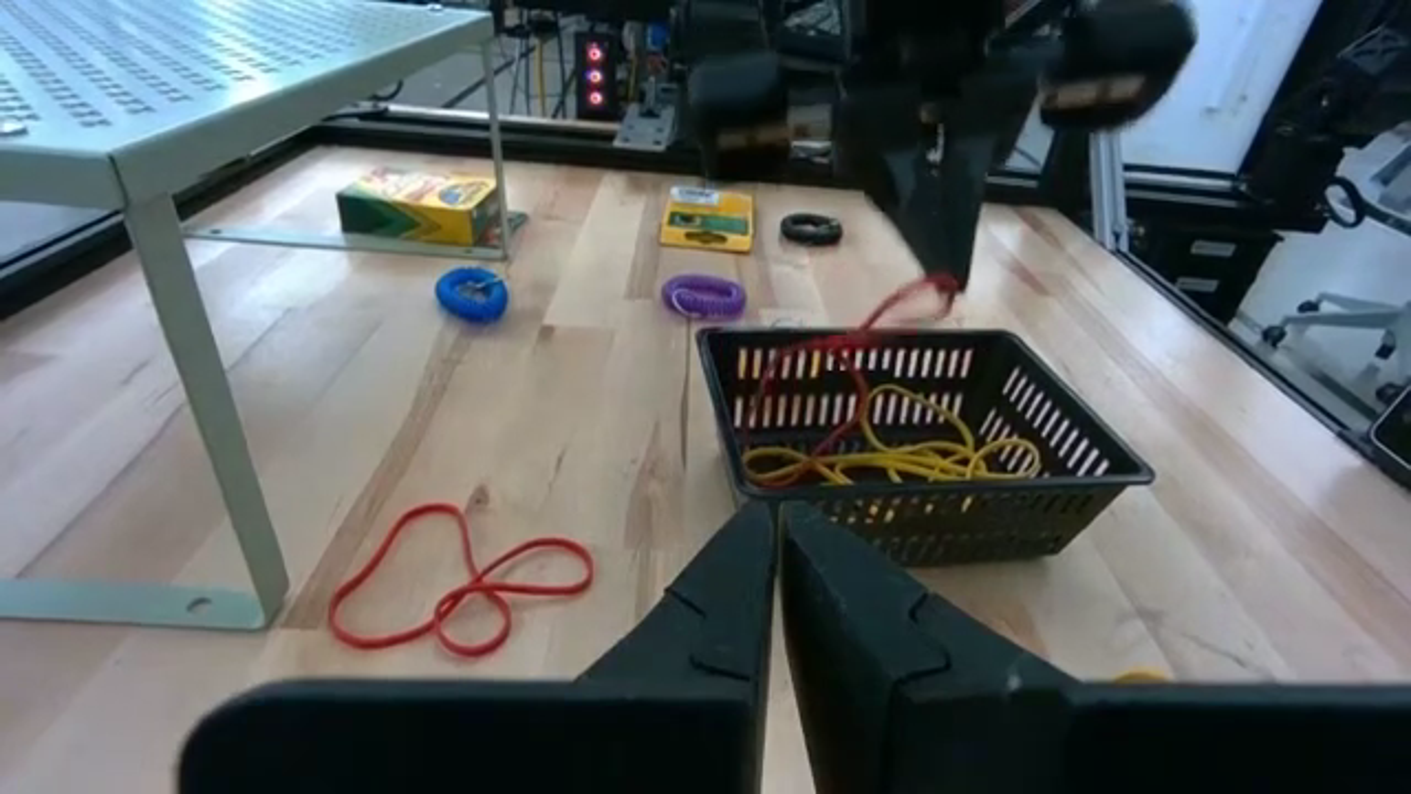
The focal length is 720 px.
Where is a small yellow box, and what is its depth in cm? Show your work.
Position in the image: (433, 208)
Edge pixels: (337, 199), (500, 213)
Apparent size = sqrt((500 - 337)^2 + (213 - 199)^2) = 164 px
Physical size ≈ 11.2 cm
Depth = focal length * physical size / apparent size = 720 * 11.2 / 164 = 49.2 cm
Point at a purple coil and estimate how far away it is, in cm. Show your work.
Position in the image: (697, 296)
Edge pixels: (662, 297), (746, 297)
Apparent size = 746 - 662 = 84 px
Physical size ≈ 5.5 cm
Depth = focal length * physical size / apparent size = 720 * 5.5 / 84 = 47.1 cm
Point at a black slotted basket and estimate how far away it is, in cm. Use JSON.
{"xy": [982, 519], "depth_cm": 26.5}
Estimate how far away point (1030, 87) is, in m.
0.27
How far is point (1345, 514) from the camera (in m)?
0.34
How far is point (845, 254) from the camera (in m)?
0.57
